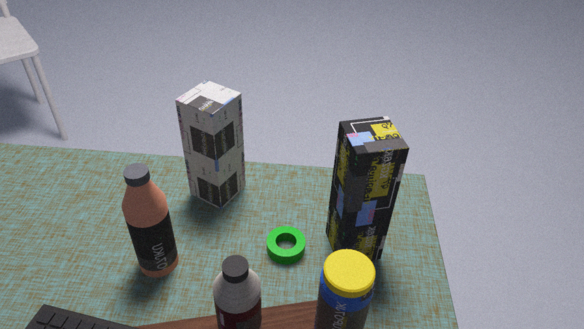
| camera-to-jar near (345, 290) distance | 0.48 m |
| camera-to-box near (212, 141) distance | 0.65 m |
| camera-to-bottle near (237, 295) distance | 0.50 m |
